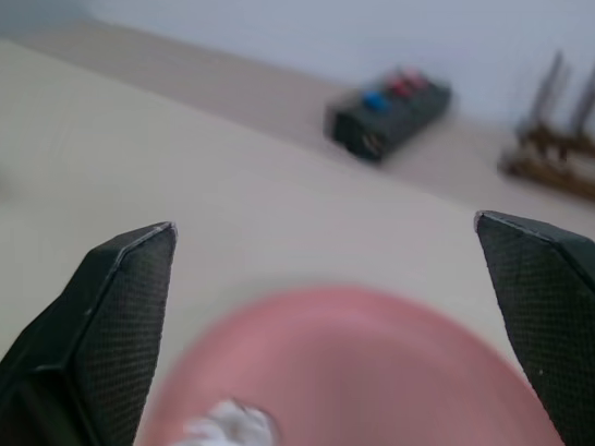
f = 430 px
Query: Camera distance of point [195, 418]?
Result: 215 millimetres.
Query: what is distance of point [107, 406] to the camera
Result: 65 millimetres.
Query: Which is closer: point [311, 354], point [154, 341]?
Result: Point [154, 341].
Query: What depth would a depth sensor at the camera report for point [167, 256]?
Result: 95 millimetres.
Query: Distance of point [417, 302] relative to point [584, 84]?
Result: 357 millimetres.
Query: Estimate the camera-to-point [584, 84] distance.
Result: 471 millimetres.
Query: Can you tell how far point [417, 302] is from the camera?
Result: 294 millimetres.
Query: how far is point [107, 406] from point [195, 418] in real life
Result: 168 millimetres.
